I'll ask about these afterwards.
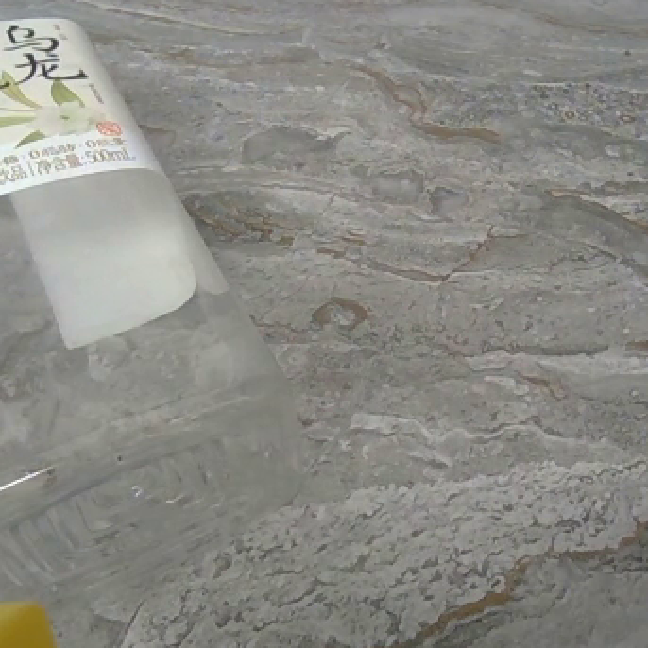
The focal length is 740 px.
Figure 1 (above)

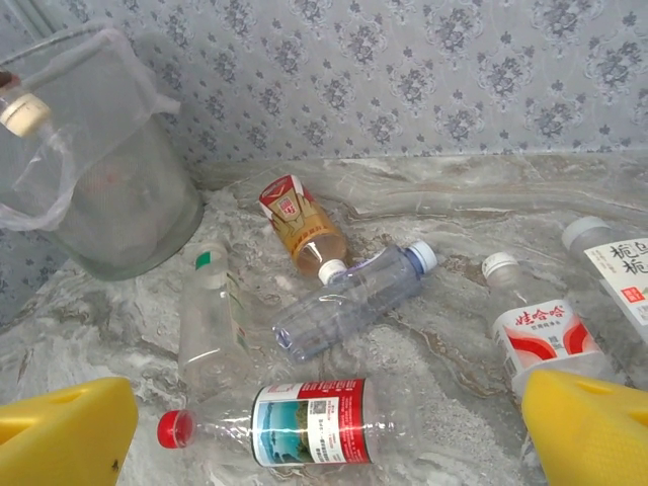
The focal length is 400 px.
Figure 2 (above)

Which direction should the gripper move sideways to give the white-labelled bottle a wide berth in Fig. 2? Left.
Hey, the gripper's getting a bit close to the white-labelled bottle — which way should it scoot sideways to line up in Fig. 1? Left.
